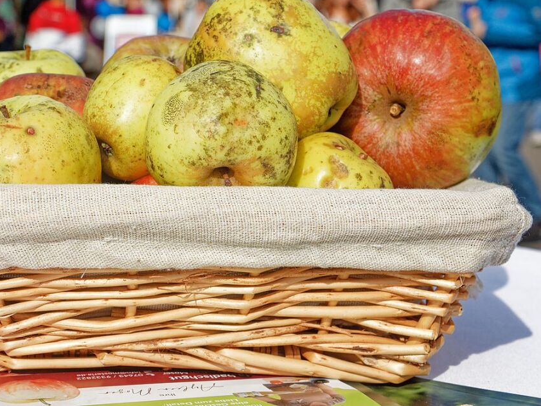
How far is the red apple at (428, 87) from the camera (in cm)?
55.3
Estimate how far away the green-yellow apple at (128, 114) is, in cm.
52.9
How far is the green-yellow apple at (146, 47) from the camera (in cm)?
63.6
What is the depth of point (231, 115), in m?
0.463
